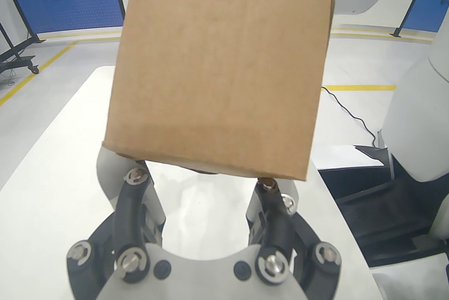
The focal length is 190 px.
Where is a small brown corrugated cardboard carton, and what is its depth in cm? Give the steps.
Position in the image: (226, 34)
Opposite edges: (122, 33), (323, 65)
Size in pixels = sqrt((323 - 122)^2 + (65 - 33)^2) = 204 px
Real size: about 8.8 cm
Distance = focal length * real size / size in pixels = 190 * 8.8 / 204 = 8.2 cm
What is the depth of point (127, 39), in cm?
7.6
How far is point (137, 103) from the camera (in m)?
0.075
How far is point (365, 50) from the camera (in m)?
2.302
